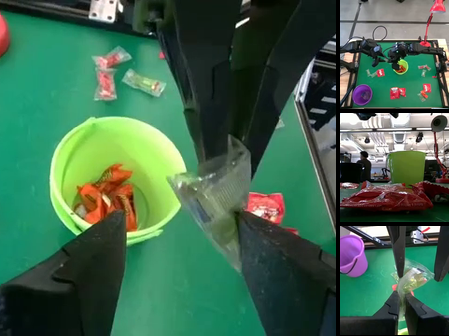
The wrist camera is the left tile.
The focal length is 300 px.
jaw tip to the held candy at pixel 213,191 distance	2 centimeters.
